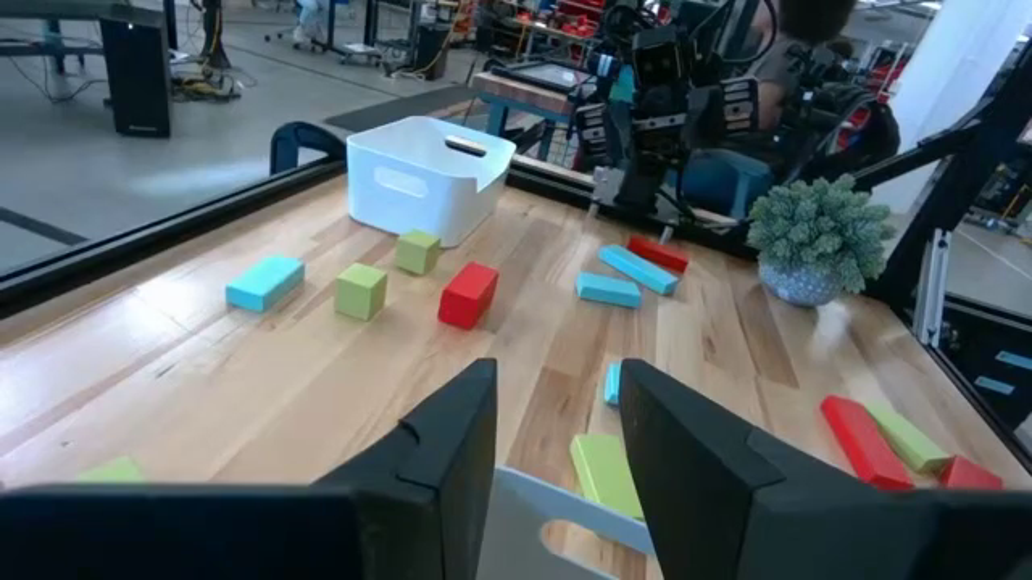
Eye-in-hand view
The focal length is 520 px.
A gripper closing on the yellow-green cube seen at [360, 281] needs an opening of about 3.4 cm.
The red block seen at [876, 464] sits 35.4 cm from the camera.
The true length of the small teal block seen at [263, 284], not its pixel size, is 5.9 cm.
